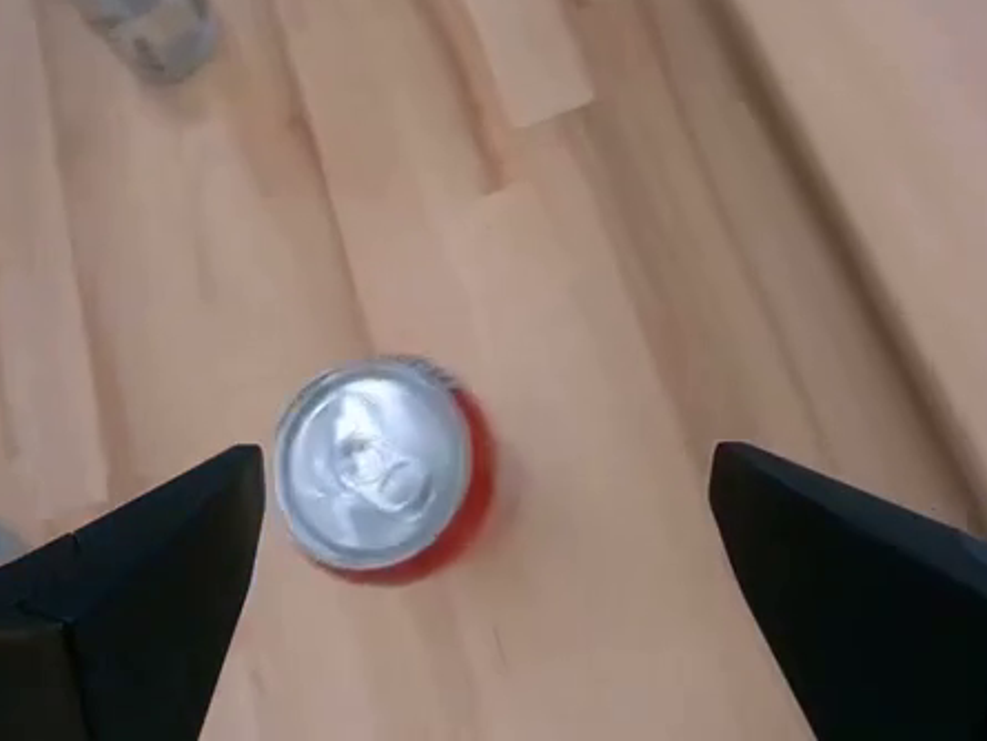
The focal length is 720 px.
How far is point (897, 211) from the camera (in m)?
0.255
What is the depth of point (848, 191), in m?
0.259
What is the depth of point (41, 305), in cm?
36.6
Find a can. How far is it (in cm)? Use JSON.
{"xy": [382, 431], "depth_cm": 18.8}
